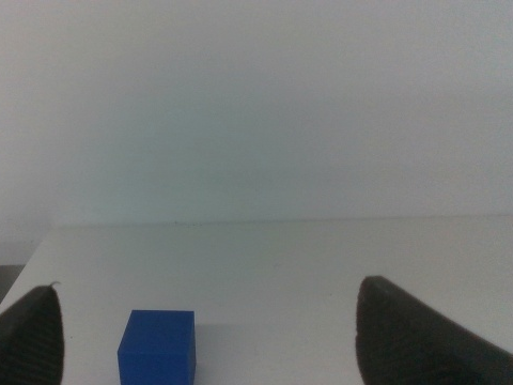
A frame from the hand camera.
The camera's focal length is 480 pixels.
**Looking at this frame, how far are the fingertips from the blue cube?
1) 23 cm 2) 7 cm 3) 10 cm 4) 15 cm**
1

